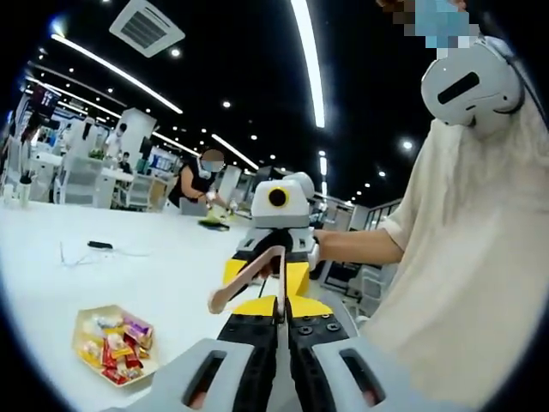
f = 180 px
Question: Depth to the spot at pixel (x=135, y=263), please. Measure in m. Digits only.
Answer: 0.498

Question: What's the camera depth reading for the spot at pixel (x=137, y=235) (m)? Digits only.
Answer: 0.710

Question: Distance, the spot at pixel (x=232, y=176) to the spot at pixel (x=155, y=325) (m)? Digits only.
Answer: 5.608

